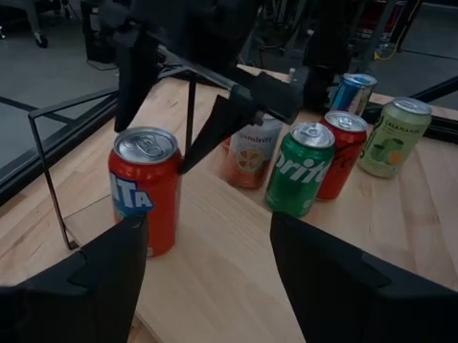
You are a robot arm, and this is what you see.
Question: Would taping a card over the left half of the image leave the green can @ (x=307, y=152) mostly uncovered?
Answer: yes

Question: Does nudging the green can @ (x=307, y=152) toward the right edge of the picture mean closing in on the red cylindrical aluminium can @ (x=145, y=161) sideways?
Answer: no

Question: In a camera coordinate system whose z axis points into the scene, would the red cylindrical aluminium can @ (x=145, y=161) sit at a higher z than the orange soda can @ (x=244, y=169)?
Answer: no

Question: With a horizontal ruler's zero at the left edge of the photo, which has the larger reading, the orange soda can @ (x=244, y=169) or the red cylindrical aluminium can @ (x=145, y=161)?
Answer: the orange soda can

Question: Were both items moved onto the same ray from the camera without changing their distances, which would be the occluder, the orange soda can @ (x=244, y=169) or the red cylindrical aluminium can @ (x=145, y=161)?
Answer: the red cylindrical aluminium can

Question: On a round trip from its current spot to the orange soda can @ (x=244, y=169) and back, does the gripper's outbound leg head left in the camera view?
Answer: no

